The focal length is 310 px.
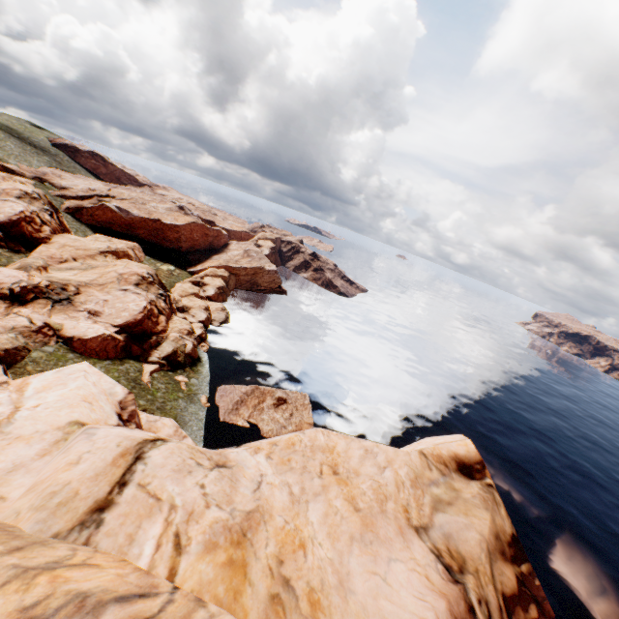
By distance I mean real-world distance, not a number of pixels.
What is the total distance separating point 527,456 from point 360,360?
33.6 meters

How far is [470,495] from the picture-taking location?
1267 centimetres

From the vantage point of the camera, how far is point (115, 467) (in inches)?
297

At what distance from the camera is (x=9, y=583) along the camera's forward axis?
4.41m

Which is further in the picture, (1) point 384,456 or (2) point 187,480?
(1) point 384,456

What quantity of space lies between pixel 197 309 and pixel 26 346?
27.6 meters

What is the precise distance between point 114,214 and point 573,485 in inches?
3962

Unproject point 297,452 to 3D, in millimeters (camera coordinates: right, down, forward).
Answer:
(-462, 5448, 11820)

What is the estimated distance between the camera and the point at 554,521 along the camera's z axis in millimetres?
41750

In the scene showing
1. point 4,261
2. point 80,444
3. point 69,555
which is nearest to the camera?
point 69,555

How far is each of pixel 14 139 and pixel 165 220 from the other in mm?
45054

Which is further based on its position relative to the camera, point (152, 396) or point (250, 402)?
point (250, 402)

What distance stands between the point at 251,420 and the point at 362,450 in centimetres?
2990

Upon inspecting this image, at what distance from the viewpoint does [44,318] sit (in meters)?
33.5

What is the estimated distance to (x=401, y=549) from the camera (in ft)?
30.0

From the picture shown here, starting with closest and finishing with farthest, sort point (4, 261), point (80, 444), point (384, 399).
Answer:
point (80, 444) → point (4, 261) → point (384, 399)

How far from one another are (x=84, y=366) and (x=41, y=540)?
9.72 meters

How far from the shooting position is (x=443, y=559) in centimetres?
954

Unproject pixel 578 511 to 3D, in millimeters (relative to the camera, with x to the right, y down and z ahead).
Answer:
(39626, 29666, 45531)

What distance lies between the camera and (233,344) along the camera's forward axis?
55.0 metres

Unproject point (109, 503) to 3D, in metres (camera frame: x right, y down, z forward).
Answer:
(-4.34, 4.21, 6.72)

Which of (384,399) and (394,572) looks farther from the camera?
(384,399)

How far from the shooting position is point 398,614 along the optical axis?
725cm
